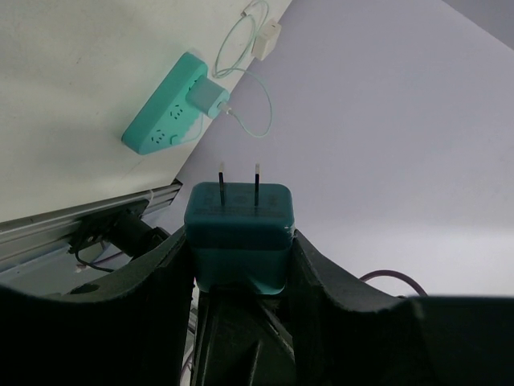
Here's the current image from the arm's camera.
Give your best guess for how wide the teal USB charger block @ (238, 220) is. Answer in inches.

It measures about 1.5 in.

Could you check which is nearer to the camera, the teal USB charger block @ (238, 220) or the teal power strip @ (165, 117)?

Closer: the teal USB charger block

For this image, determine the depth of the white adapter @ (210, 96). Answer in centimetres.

Looks like 41.4 cm.

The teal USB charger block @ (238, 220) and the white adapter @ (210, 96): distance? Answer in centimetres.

Close to 33.8 cm.

